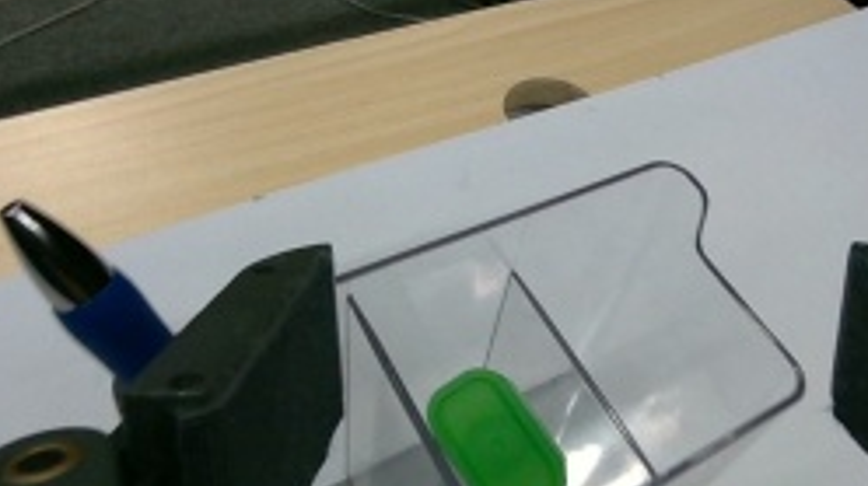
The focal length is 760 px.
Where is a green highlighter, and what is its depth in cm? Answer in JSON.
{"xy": [505, 456], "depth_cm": 11.6}
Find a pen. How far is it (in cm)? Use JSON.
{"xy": [110, 316], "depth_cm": 11.3}
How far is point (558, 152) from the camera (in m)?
0.326
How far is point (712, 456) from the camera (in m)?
0.152
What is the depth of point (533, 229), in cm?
16.9
